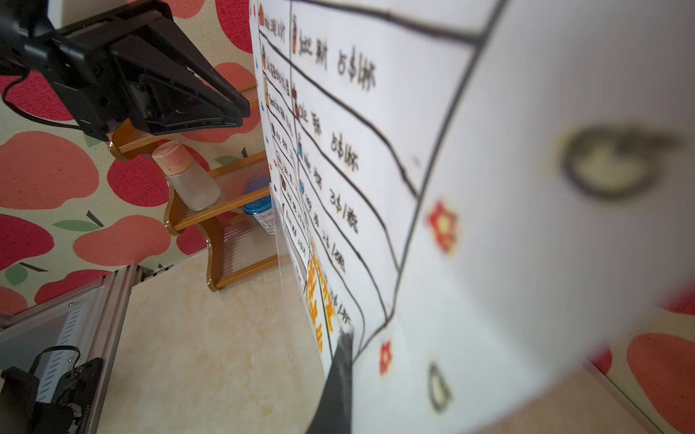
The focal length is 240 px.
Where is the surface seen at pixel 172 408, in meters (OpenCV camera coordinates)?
(-0.288, 0.303, 0.395)

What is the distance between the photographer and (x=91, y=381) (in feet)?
1.439

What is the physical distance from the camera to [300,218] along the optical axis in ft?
0.452

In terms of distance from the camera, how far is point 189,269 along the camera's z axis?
1.902ft

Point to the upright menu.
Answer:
(489,188)

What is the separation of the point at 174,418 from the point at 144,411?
61 mm

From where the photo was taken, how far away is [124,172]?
0.499m

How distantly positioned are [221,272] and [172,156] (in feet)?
0.836

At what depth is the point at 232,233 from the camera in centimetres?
62.0

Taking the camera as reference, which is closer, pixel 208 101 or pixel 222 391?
pixel 208 101

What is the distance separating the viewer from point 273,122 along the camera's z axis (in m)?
0.152

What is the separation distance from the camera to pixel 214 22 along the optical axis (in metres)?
0.419

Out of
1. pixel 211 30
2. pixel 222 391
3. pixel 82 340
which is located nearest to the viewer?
pixel 222 391

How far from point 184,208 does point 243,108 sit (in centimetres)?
39.3

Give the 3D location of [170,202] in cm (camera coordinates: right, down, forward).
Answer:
(-34.4, -1.3, 46.6)

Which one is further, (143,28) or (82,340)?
(82,340)

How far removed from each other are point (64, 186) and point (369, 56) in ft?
2.307

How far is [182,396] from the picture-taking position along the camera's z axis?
405mm
